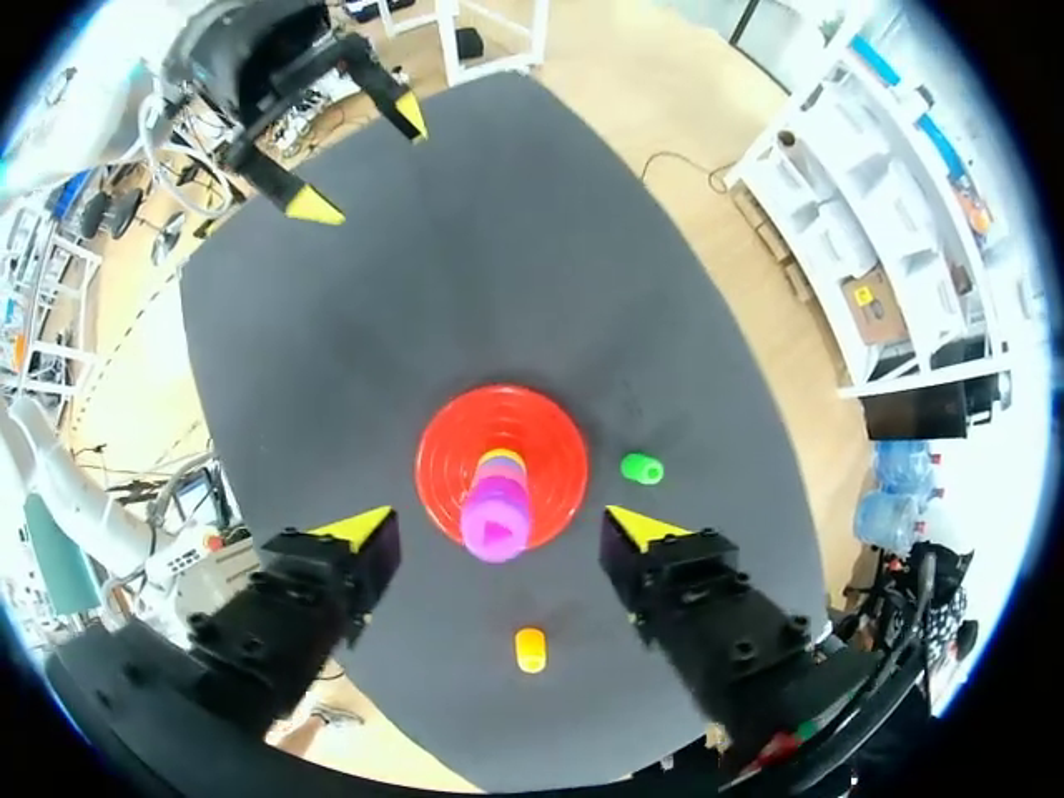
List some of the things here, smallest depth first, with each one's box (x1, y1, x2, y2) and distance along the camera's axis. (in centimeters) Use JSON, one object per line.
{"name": "purple plastic cup", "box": [461, 475, 532, 564], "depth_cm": 14.7}
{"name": "yellow plastic cylinder", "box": [515, 627, 547, 673], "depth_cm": 30.9}
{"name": "green plastic cylinder", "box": [620, 452, 663, 485], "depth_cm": 31.9}
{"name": "red plate", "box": [416, 384, 589, 549], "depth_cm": 33.6}
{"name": "cardboard box", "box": [783, 263, 813, 304], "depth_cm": 107.3}
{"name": "cardboard box", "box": [756, 221, 791, 263], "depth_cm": 109.7}
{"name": "cardboard box", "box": [732, 186, 766, 228], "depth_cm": 113.3}

